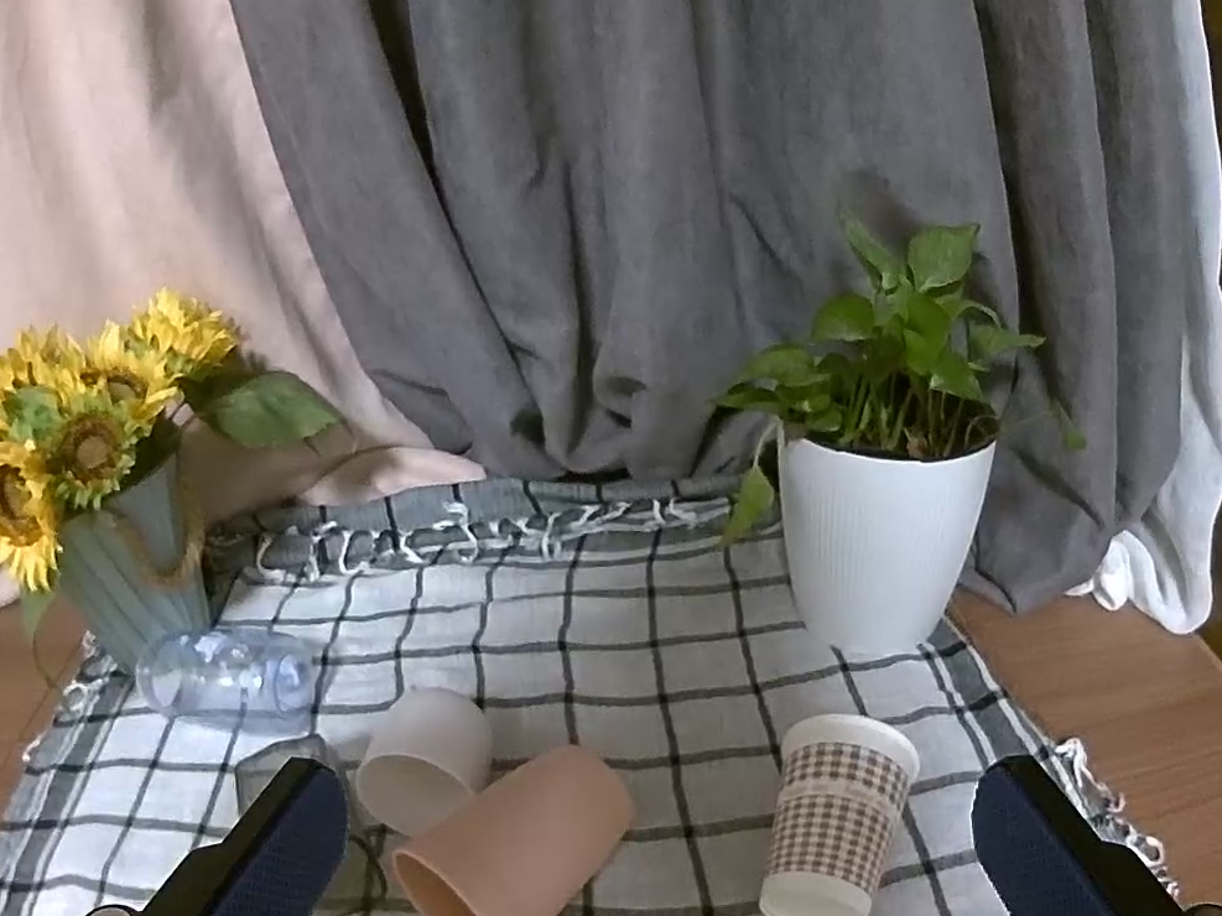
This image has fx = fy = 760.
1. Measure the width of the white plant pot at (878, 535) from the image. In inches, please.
4.7 in.
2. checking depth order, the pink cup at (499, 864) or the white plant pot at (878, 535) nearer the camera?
The pink cup.
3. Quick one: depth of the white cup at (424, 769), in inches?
14.2 in.
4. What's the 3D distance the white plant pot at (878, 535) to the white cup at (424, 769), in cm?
28.6 cm.
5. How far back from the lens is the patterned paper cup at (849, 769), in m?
0.339 m.
